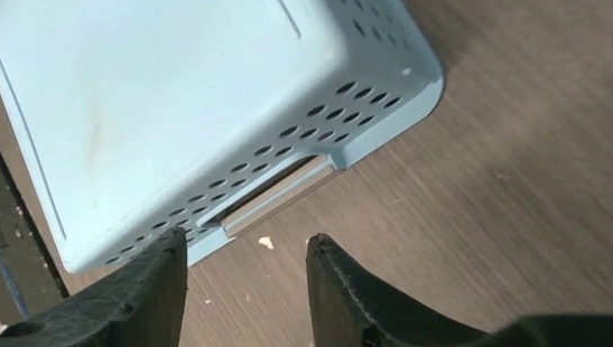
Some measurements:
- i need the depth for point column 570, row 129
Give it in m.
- 0.205 meters
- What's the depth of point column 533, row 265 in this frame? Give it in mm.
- 213 millimeters
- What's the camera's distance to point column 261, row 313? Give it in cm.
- 28.4 centimeters
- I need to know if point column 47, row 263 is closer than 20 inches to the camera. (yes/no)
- yes
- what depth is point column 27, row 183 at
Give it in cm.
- 40.1 centimeters
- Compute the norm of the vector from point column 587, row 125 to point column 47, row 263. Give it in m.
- 0.396 meters
